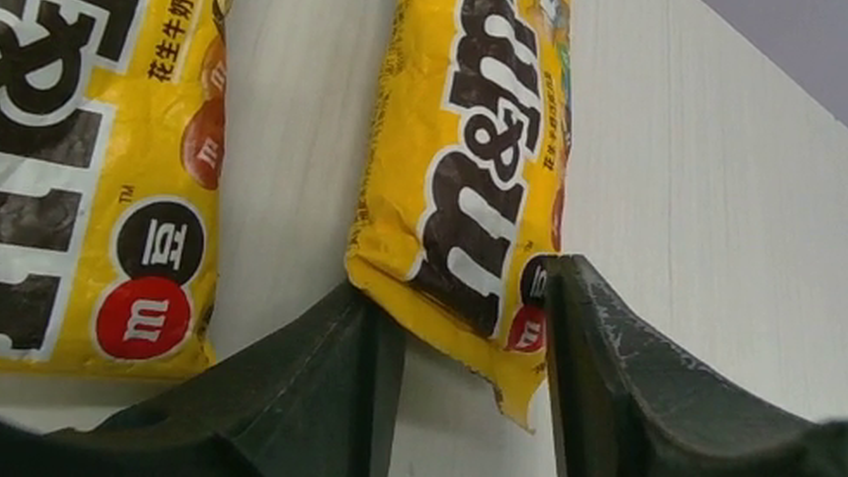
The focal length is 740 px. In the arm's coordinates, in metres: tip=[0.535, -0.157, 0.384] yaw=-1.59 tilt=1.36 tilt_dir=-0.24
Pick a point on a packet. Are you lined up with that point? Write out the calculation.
Packet: pixel (458, 223)
Where the gripper would land if lowered vertically: (478, 270)
Gap right in the image ≈ -0.020 m
Gap up in the image ≈ 0.002 m
Image right, in the arm's axes = (cos(yaw), sin(yaw)) = (cos(-1.59), sin(-1.59)) = (-0.019, -1.000)
Image up, in the arm's axes = (-sin(yaw), cos(yaw)) = (1.000, -0.019)
Move = gap right * image right + gap up * image up = -0.020 * (-0.019, -1.000) + 0.002 * (1.000, -0.019) = (0.002, 0.020) m
Goal = tip + move = (0.535, -0.157) + (0.002, 0.020) = (0.537, -0.137) m
Length of the move = sqrt(0.002^2 + 0.020^2) = 0.02010 m
Lined up (within 0.02 m)? 0.02010 >= 0.02, so no
